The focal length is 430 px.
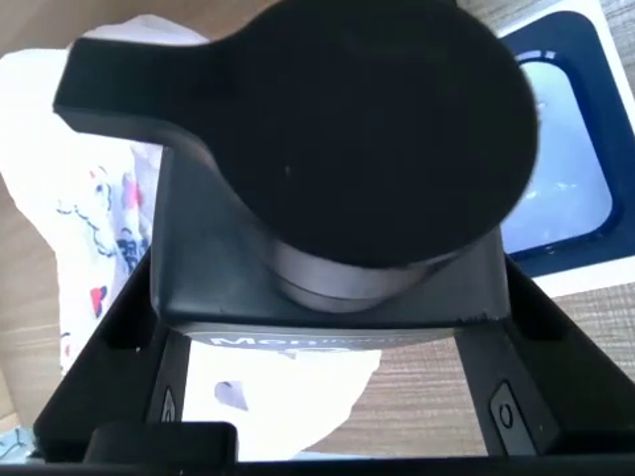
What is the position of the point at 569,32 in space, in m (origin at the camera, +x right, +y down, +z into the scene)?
(0.083, -0.068, 0.151)

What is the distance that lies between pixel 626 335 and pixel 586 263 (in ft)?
0.23

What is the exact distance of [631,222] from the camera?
0.16 m

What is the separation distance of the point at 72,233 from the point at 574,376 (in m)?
0.36

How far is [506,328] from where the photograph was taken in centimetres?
8.7

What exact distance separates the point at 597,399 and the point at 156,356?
0.246ft

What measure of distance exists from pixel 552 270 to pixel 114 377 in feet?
0.53

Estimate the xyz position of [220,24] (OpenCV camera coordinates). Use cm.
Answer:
(-6.6, -14.4, 28.4)

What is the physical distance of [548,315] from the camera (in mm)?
93

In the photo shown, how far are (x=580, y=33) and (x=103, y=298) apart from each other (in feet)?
1.12

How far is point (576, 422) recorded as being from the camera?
71 millimetres

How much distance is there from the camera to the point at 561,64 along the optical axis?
0.504 ft

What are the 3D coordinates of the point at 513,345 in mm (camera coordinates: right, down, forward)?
(36, 20, 84)

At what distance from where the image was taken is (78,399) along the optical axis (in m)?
0.07

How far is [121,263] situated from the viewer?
0.34 metres

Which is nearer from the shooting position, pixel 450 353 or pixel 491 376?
pixel 491 376

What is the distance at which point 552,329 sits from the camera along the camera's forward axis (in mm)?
91

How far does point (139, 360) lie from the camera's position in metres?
0.08

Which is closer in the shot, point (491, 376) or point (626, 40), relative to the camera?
point (491, 376)
